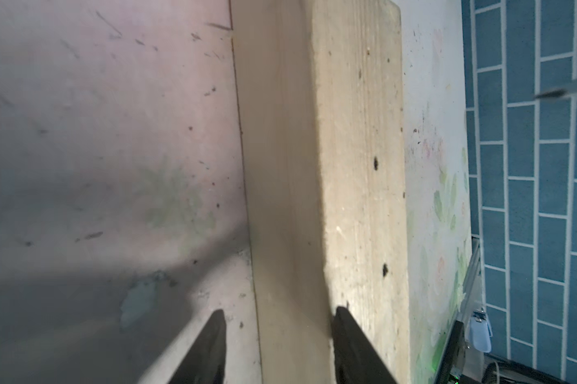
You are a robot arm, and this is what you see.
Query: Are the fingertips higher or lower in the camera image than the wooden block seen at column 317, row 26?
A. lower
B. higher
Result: A
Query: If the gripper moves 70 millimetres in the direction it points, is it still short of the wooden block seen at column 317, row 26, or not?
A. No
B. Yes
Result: A
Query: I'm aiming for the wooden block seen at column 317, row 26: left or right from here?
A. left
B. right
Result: B
